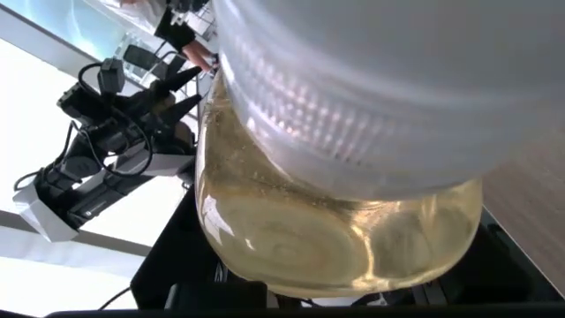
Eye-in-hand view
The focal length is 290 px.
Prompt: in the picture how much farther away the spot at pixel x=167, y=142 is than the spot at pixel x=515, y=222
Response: Approximately 276 mm

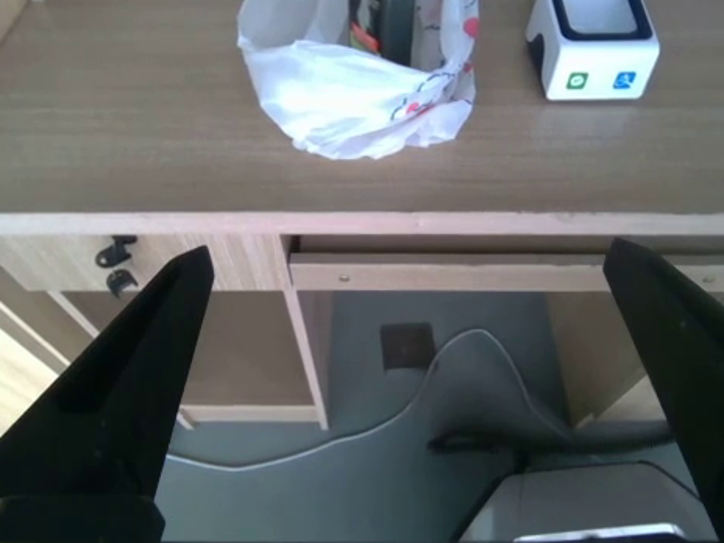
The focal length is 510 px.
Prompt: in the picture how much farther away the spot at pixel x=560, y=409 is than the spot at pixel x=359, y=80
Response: Approximately 617 mm

